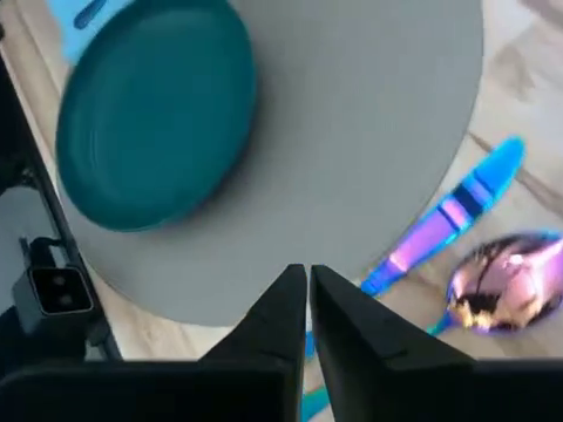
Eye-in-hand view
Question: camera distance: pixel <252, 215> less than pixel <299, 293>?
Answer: nope

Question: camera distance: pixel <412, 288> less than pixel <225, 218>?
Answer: yep

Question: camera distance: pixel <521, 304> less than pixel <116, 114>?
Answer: yep

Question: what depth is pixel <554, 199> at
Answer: 19.9 cm

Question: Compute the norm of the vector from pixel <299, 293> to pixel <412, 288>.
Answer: 15.5 cm

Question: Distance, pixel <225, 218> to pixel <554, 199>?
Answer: 19.8 cm

